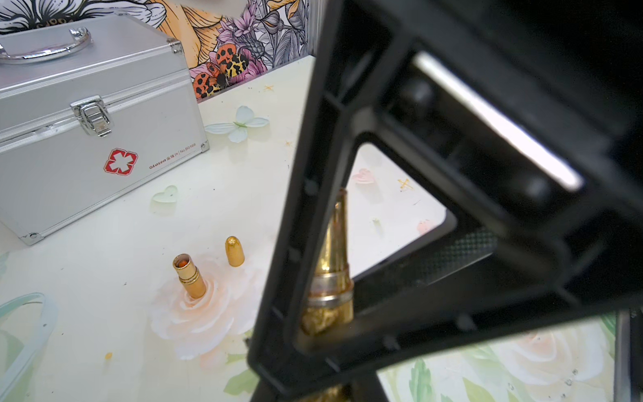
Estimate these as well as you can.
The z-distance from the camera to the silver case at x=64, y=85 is 0.283 m.
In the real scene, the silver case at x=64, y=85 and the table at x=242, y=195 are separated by 0.223 m, point to point.
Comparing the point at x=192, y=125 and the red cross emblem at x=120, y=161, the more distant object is the point at x=192, y=125.
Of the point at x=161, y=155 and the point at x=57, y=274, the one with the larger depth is the point at x=161, y=155.
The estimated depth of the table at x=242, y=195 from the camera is 0.410 m.
